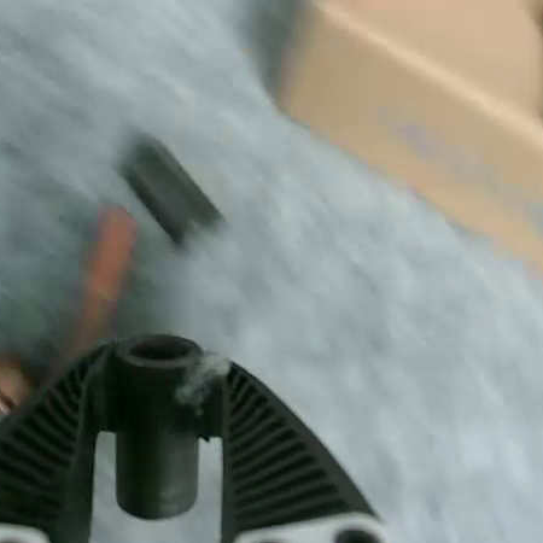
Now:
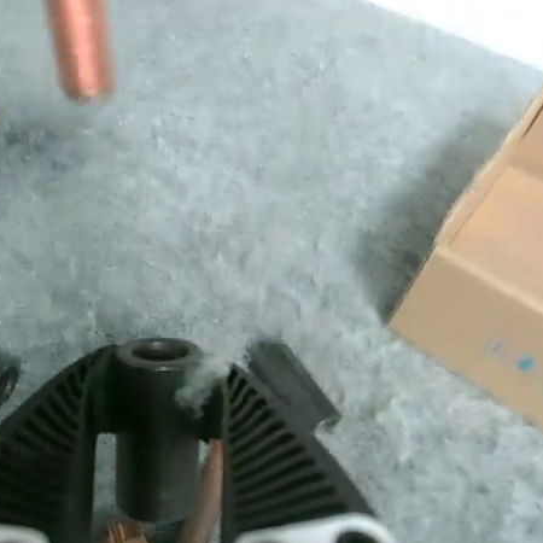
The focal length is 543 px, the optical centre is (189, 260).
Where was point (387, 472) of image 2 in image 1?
[277, 272]
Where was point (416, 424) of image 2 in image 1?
[310, 219]
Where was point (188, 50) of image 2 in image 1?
out of view
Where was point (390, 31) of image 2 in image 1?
out of view
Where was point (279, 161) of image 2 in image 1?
out of view
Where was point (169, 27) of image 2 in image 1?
out of view
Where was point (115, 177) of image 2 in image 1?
out of view
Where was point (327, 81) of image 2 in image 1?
out of view
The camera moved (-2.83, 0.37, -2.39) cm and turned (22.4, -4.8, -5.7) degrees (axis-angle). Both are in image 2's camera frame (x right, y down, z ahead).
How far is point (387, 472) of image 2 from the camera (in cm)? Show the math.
Match in image 1: (277, 272)
Lens distortion: small
Without the rotation = (277, 272) rotated by (-22.4, 4.8, 5.7) degrees = (323, 513)
Parallax in x = 323 − 387 = -64 px
Pixels from centre = 323 − 189 = 134 px
Depth = (focal length × move right − pixels from centre × move ahead) / parallax = (543 × (-2.83) − 134 × (-2.39)) / (-64) = (-1536.69 − (-320.26)) / (-64) = -1216.43 / (-64) = 19.0 cm
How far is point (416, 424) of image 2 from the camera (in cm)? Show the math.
Match in image 1: (310, 219)
Lens distortion: small
Without the rotation = (310, 219) rotated by (-22.4, 4.8, 5.7) degrees = (360, 455)
Parallax in x = 360 − 416 = -56 px
Pixels from centre = 360 − 189 = 171 px
Depth = (focal length × move right − pixels from centre × move ahead) / parallax = (543 × (-2.83) − 171 × (-2.39)) / (-56) = (-1536.69 − (-408.69)) / (-56) = -1128 / (-56) = 20.1 cm
